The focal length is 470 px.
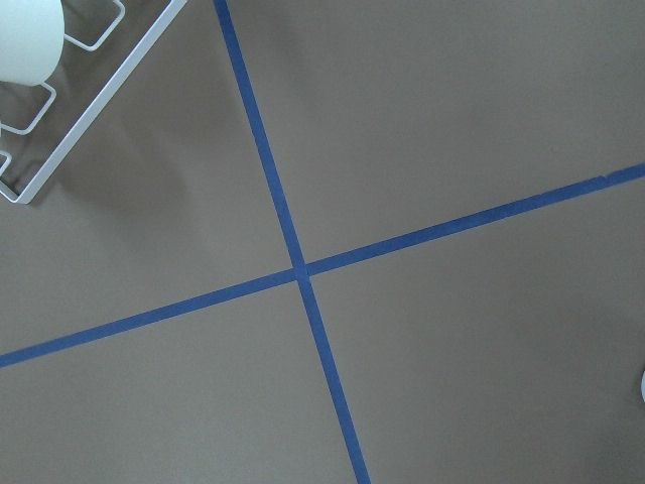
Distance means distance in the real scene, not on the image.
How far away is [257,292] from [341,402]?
10.8cm

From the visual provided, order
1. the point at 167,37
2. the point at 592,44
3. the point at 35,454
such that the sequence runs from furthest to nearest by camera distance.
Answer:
the point at 35,454 → the point at 167,37 → the point at 592,44

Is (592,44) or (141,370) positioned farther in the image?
(141,370)

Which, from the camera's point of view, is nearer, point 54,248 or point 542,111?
point 542,111

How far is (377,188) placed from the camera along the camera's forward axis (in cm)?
35.8

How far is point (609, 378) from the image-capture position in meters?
0.34

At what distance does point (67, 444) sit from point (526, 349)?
1.250 ft

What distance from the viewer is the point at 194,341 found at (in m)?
0.38

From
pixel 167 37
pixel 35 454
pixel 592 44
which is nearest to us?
pixel 592 44

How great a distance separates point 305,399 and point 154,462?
0.454ft

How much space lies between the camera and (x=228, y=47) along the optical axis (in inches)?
14.45

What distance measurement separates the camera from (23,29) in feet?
0.89

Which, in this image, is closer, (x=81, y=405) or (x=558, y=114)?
(x=558, y=114)

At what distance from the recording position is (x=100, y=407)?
0.39m

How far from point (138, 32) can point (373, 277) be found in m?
0.27

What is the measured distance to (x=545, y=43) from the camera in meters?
0.34

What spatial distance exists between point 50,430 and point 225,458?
0.15m

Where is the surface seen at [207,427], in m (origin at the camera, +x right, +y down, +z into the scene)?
(-0.094, 0.148, 0.379)

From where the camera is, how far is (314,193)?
36.4cm

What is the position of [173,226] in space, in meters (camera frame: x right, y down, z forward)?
(-0.120, -0.015, 0.376)

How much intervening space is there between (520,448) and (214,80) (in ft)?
1.21

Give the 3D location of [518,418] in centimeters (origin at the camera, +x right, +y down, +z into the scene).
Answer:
(14.7, 13.1, 35.2)

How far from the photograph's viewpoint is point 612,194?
0.34 m
